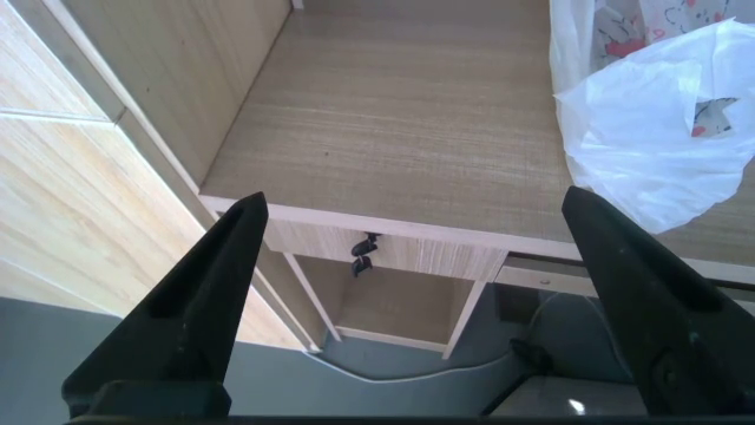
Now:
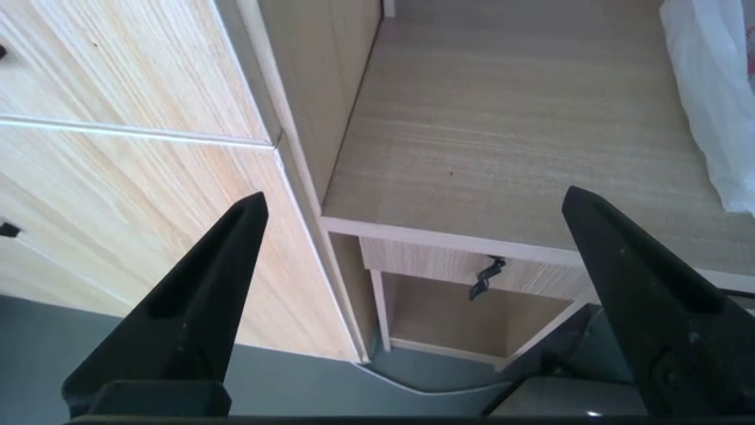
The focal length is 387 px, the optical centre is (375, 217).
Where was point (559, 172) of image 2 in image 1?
[429, 152]
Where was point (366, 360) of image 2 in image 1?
[315, 349]
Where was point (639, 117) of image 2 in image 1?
[516, 100]
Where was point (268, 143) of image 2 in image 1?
[107, 120]
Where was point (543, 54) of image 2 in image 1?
[437, 43]
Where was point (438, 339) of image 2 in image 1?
[382, 327]
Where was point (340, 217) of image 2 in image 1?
[217, 196]
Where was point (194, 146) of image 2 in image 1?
[47, 125]
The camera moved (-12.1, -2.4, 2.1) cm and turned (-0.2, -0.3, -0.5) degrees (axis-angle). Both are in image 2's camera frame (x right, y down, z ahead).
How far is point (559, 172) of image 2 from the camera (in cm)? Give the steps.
Match in image 1: (429, 152)
Lens distortion: small
Without the rotation = (429, 152) rotated by (0.2, 0.3, 0.5) degrees = (432, 151)
Shift in x = 432 - 559 = -127 px
Pixels from centre = 432 - 375 = 57 px
Depth = (focal length * move right - pixels from centre * move ahead) / shift = (387 * (-12.1) - 57 * 2.1) / (-127) = (-4682.7 - 119.7) / (-127) = -4802.4 / (-127) = 37.8 cm
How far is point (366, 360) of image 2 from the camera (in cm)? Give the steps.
Match in image 1: (315, 349)
Lens distortion: small
Without the rotation = (315, 349) rotated by (0.2, 0.3, 0.5) degrees = (316, 347)
Shift in x = 316 - 366 = -50 px
Pixels from centre = 316 - 375 = -59 px
Depth = (focal length * move right - pixels from centre * move ahead) / shift = (387 * (-12.1) - (-59) * 2.1) / (-50) = (-4682.7 - (-123.9)) / (-50) = -4558.8 / (-50) = 91.2 cm
